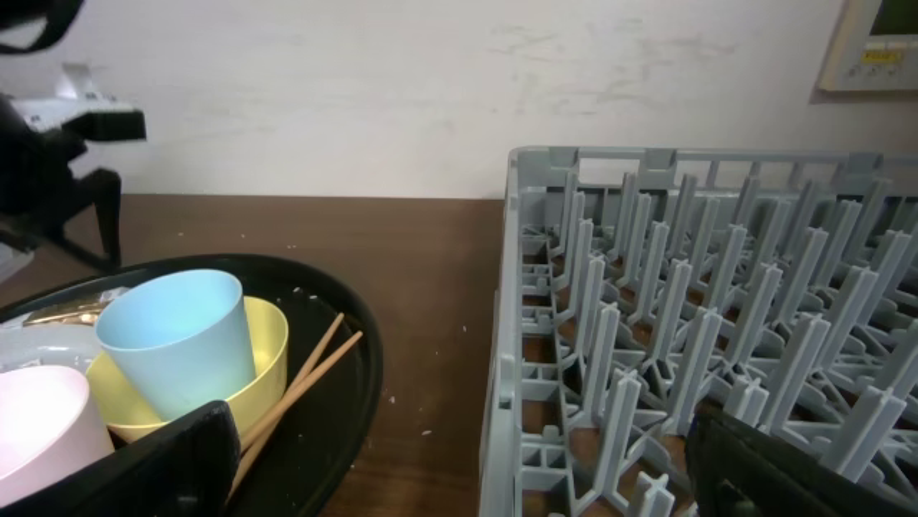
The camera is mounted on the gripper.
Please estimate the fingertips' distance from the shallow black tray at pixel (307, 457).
8.7 inches
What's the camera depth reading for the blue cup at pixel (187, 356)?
9.6 inches
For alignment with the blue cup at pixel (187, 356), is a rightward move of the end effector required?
no
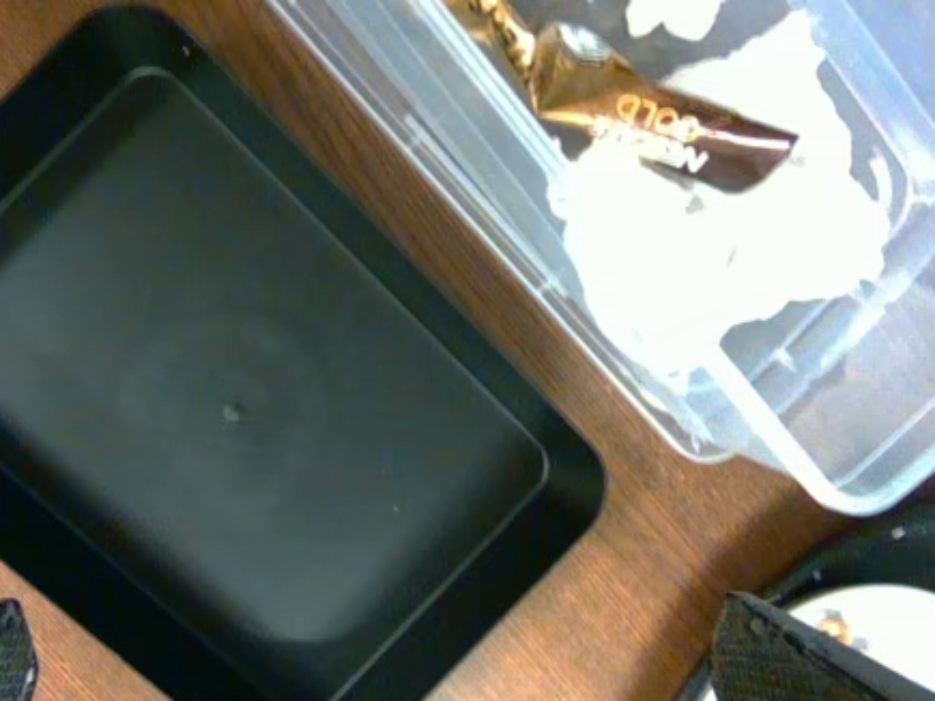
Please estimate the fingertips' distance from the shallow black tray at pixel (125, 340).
9.0 inches
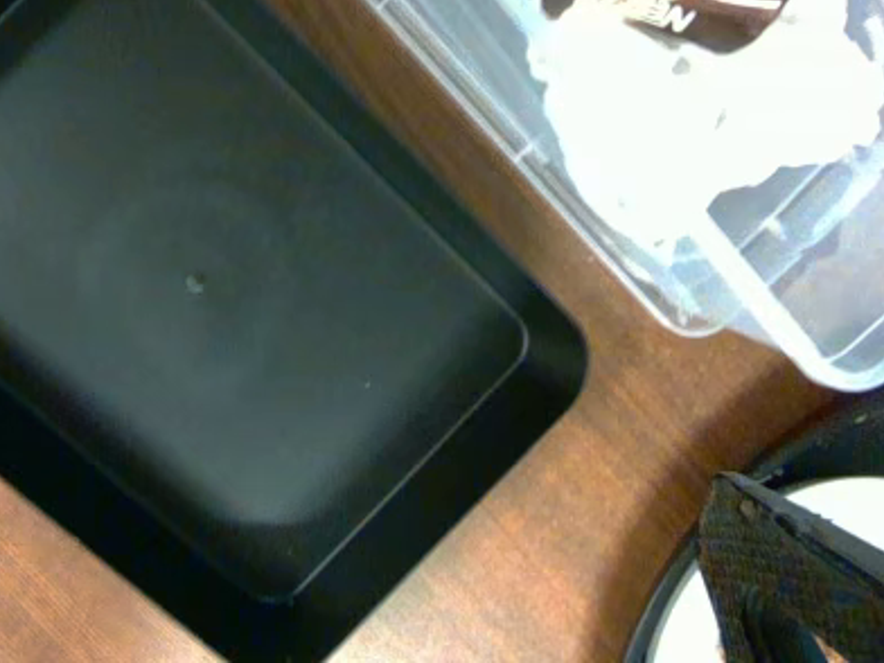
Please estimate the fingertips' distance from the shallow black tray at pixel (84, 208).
9.0 inches
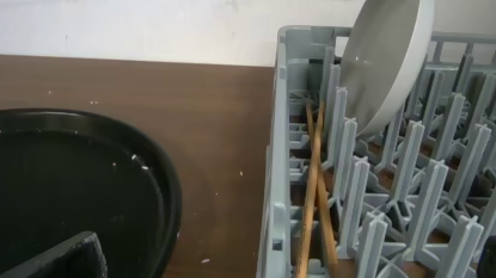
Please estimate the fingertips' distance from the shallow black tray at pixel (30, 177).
14.2 inches
